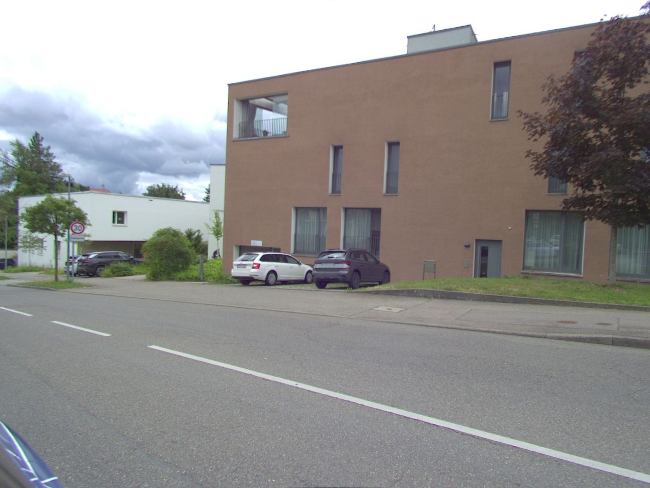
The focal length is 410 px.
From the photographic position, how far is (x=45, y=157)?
71110 millimetres

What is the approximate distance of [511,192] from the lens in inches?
680

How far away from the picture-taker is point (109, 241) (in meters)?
41.4

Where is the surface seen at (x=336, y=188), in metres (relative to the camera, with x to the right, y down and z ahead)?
(0.62, -2.88, 21.80)

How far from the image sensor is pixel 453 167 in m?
18.4

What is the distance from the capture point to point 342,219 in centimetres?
2126

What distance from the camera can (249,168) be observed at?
24127mm

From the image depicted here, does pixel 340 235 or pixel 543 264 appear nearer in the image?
pixel 543 264

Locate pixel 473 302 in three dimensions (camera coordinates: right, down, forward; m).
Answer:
(4.11, 1.58, 11.13)

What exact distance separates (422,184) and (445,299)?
8.66 metres

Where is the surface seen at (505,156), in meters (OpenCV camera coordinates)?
(7.85, -3.70, 17.38)

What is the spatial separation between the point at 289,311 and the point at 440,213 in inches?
392

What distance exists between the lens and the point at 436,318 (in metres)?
9.73

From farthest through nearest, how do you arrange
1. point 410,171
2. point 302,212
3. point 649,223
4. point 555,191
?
point 302,212 → point 410,171 → point 555,191 → point 649,223

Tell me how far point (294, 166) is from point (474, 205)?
9933 mm

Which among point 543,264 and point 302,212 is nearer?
point 543,264

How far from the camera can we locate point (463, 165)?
18.2m

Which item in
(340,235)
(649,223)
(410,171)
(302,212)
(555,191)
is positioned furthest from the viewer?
(302,212)

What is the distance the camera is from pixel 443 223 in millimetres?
18670

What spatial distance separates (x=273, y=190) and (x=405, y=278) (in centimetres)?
907

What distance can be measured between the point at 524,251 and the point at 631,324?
9.47 metres

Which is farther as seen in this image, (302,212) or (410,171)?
(302,212)

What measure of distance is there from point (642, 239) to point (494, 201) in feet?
18.5
